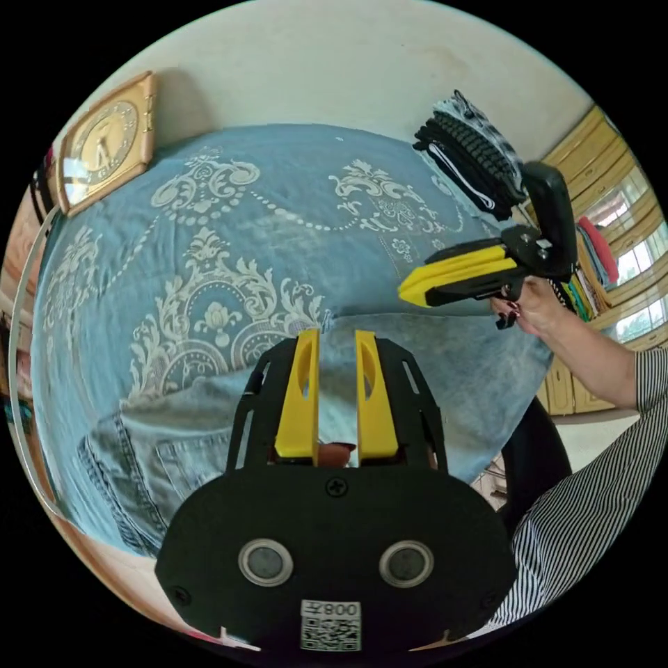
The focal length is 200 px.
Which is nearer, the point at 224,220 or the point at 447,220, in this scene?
the point at 224,220

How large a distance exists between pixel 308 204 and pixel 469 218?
60.2cm

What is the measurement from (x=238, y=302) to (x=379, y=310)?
0.778 feet

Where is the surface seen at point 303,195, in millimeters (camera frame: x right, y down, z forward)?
(-74, -324, 366)

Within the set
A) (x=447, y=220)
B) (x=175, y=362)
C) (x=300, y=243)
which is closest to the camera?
(x=175, y=362)

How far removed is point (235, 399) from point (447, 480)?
0.250 meters

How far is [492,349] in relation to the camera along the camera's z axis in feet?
1.181

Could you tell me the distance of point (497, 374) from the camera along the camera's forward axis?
34.7cm

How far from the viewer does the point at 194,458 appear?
185 millimetres

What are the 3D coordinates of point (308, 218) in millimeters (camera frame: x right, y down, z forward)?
(-56, -250, 353)

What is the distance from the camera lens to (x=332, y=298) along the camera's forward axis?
0.322 m

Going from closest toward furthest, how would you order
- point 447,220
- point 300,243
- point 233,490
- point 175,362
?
point 233,490
point 175,362
point 300,243
point 447,220

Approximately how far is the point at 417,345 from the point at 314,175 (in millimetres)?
474

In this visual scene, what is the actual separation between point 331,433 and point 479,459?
0.320m

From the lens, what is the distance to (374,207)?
1.345 ft

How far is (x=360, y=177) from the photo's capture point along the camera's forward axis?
1.414 feet

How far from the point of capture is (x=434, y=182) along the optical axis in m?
0.548

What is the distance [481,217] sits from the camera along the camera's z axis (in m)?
0.553

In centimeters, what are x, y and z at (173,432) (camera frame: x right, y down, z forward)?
(-20.8, 11.7, 18.2)

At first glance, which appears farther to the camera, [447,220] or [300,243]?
[447,220]

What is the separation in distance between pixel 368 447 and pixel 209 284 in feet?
1.089

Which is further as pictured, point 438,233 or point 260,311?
point 438,233

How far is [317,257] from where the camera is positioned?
33.5 centimetres
